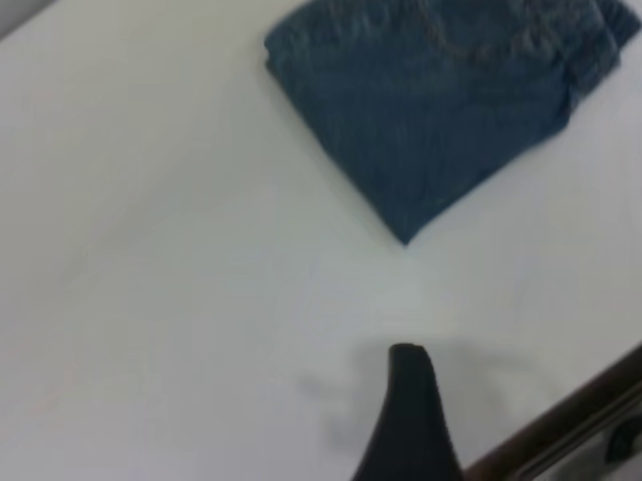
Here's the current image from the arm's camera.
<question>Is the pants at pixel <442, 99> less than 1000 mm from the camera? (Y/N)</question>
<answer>Y</answer>
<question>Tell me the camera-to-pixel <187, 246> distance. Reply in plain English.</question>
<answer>That's 513 mm.</answer>
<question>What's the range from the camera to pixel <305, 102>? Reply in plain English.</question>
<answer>Pixel <305, 102> sits about 520 mm away.</answer>
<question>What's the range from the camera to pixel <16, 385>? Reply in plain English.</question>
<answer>The camera is 493 mm from pixel <16, 385>.</answer>
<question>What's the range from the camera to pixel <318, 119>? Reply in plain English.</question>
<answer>Looks like 515 mm.</answer>
